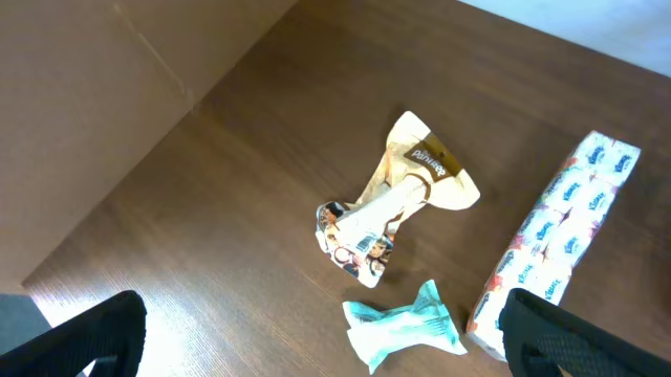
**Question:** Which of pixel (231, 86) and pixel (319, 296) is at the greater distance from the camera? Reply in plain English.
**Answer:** Pixel (231, 86) sits farther back.

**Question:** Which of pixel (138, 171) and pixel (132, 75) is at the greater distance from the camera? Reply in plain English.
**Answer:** Pixel (138, 171) sits farther back.

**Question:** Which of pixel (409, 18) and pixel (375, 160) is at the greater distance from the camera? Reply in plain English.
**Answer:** Pixel (409, 18) sits farther back.

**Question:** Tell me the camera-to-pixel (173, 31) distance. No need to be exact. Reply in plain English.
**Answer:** Maybe 49 cm.

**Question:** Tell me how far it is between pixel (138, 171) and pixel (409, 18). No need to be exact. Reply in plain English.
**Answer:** approx 53 cm

